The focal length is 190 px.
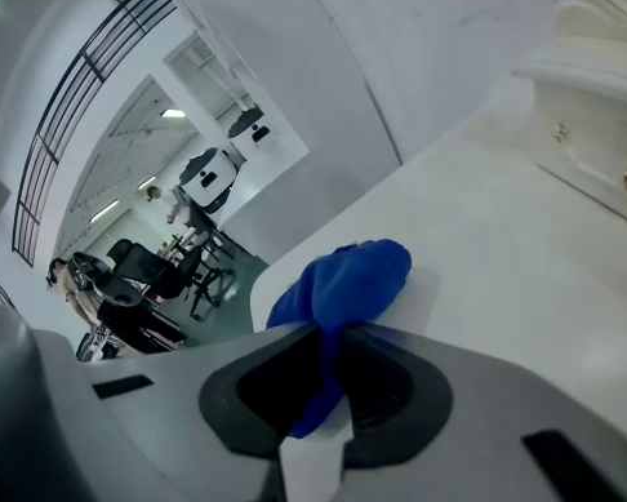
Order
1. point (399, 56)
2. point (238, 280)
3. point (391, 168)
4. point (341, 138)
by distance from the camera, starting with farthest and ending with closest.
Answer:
1. point (238, 280)
2. point (391, 168)
3. point (341, 138)
4. point (399, 56)

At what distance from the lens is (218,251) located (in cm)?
274.2

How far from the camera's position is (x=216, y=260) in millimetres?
2654

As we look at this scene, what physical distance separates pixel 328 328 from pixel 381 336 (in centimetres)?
2.8

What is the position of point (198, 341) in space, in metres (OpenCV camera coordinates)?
(-1.193, 0.950, 1.816)

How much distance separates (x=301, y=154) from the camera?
53.1 centimetres

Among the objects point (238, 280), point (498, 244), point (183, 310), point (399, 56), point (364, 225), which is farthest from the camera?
point (183, 310)

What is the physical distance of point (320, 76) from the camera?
1.273 ft

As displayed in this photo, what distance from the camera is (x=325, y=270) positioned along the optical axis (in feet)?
0.363

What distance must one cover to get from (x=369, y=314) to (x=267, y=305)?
0.131 m

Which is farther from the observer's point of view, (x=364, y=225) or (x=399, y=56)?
(x=399, y=56)

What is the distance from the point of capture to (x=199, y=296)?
2167mm

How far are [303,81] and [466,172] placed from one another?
0.465 meters

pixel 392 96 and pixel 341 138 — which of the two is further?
pixel 341 138

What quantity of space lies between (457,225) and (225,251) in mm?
2592

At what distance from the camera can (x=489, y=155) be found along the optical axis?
13.4 centimetres

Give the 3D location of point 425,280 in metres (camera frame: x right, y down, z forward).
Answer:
(0.076, 0.022, 0.121)

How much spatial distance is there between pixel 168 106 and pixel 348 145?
162.01 inches

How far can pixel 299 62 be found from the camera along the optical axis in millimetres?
358

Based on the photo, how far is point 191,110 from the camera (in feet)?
5.831

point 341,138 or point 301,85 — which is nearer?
point 301,85

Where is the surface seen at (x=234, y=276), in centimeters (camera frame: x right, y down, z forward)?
(-86.5, 29.0, 207.3)

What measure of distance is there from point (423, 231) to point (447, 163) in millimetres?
94
